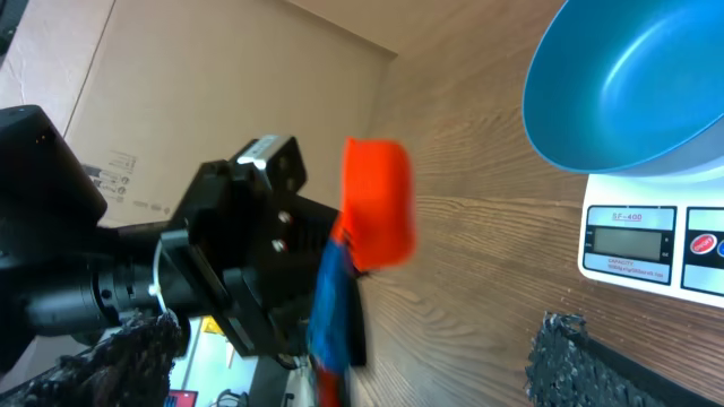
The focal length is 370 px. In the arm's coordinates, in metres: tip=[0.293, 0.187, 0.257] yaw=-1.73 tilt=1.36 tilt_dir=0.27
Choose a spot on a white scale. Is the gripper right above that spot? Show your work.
White scale: pixel (652, 222)
Going straight down, the gripper lands at: (358, 336)
Offset right in the image: about -0.015 m, ignoring height (the point only appears right of the landing spot because of the viewpoint)
Offset up in the image: about 0.125 m
Image right, in the arm's axes = (cos(yaw), sin(yaw)) = (cos(-1.73), sin(-1.73)) = (-0.159, -0.987)
Image up, in the arm's axes = (-sin(yaw), cos(yaw)) = (0.987, -0.159)
Move = offset right * image right + offset up * image up = -0.015 * (-0.159, -0.987) + 0.125 * (0.987, -0.159) = (0.126, -0.005) m
Target = tip + move = (0.293, 0.187) + (0.126, -0.005) = (0.419, 0.182) m
Length of the move = sqrt(0.126^2 + (-0.005)^2) = 0.126 m
Lined up (within 0.02 m)? 0.126 >= 0.02, so no
